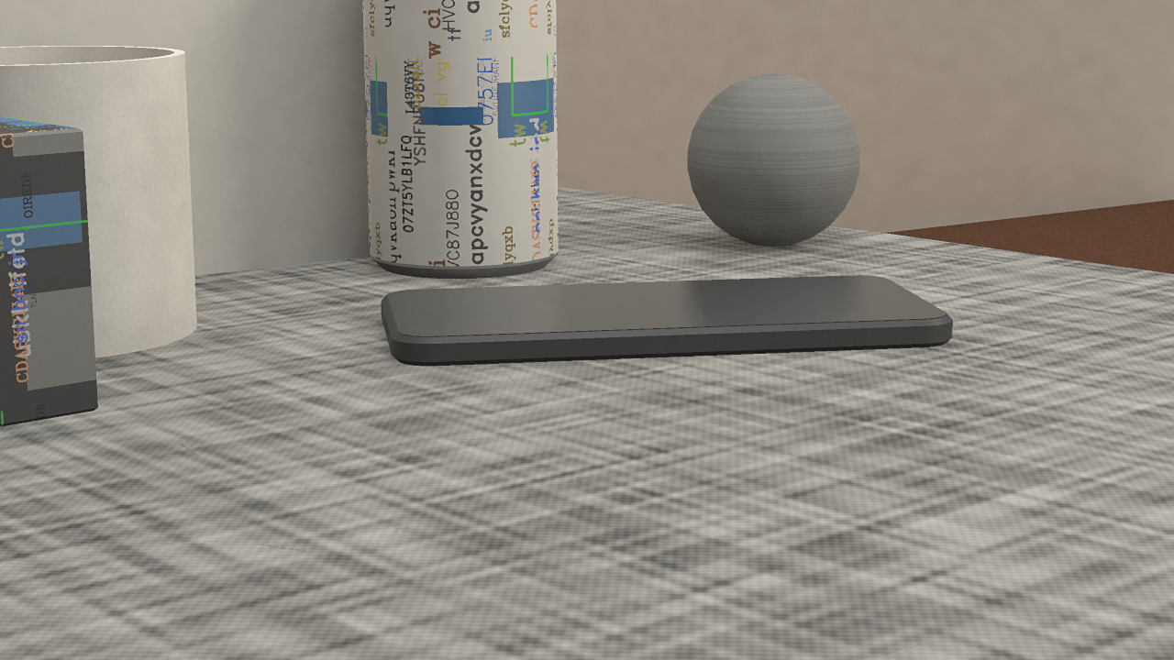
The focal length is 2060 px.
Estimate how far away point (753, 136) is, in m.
0.725
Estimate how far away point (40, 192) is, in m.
0.492
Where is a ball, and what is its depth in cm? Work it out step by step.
Location: (773, 159)
Endpoints: (774, 73), (774, 246)
Span in the image = 246 - 73 = 173 px
Physical span ~ 6.2 cm
Depth = focal length * physical span / span in the image = 2060 * 6.2 / 173 = 73.8 cm
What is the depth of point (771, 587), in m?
0.373
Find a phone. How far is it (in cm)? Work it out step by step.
Location: (658, 320)
Endpoints: (384, 329), (943, 310)
Span in the image = sqrt((943 - 384)**2 + (329 - 310)**2) = 559 px
Physical span ~ 15.9 cm
Depth = focal length * physical span / span in the image = 2060 * 15.9 / 559 = 58.6 cm
